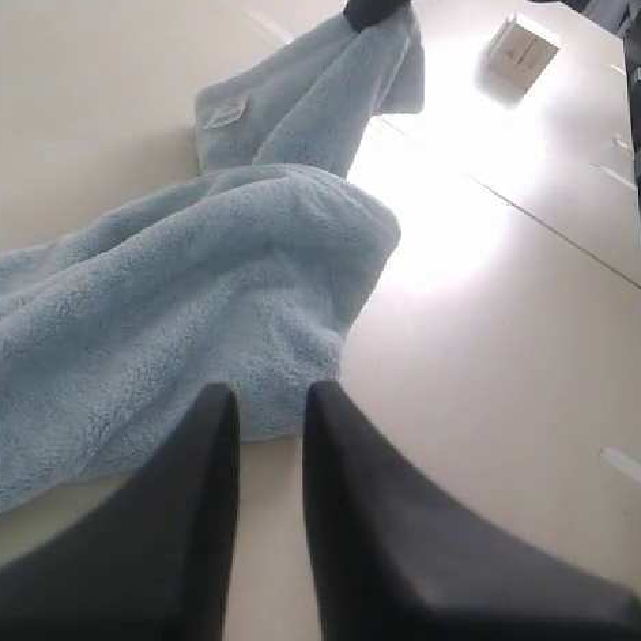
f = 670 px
| the small white box_width | 9.0cm |
| camera-to-small white box distance | 104.1cm |
| distance from the small white box @ (521, 45) to the towel @ (112, 330) | 94.7cm |
